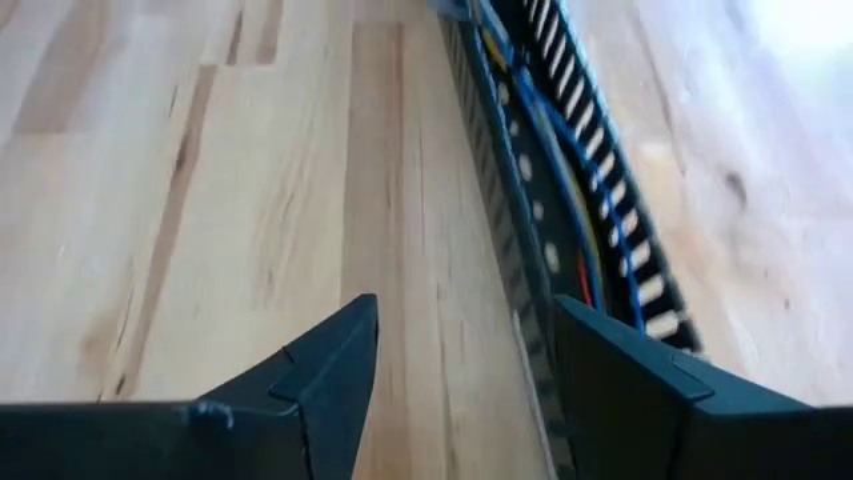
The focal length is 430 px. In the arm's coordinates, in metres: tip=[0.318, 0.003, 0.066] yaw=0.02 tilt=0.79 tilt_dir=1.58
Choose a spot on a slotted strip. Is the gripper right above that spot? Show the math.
Slotted strip: pixel (535, 174)
Spot straight below the gripper: (451, 365)
Gap right in the picture ~ 0.045 m
Gap up in the picture ~ 0.094 m
Picture right, in the arm's axes = (cos(yaw), sin(yaw)) = (cos(0.02), sin(0.02)) = (1.000, 0.020)
Picture up, in the arm's axes = (-sin(yaw), cos(yaw)) = (-0.020, 1.000)
Move = gap right * picture right + gap up * picture up = 0.045 * (1.000, 0.020) + 0.094 * (-0.020, 1.000) = (0.043, 0.095) m
Target = tip + move = (0.318, 0.003) + (0.043, 0.095) = (0.361, 0.098) m
Length of the move = sqrt(0.043**2 + 0.095**2) = 0.104 m
Lined up (within 0.02 m)? 0.104 >= 0.02, so no
